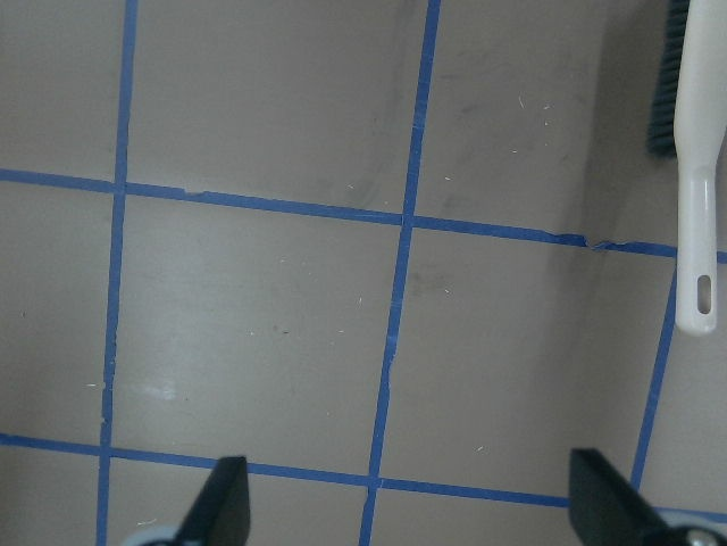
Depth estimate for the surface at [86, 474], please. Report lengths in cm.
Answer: 48.1 centimeters
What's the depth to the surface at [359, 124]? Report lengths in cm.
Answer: 43.4 centimeters
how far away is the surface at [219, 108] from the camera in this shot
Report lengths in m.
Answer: 0.433 meters
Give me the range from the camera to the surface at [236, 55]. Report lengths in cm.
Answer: 42.6 centimeters
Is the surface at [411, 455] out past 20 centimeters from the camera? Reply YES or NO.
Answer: YES
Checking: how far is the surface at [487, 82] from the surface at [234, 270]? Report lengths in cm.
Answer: 26.2 centimeters
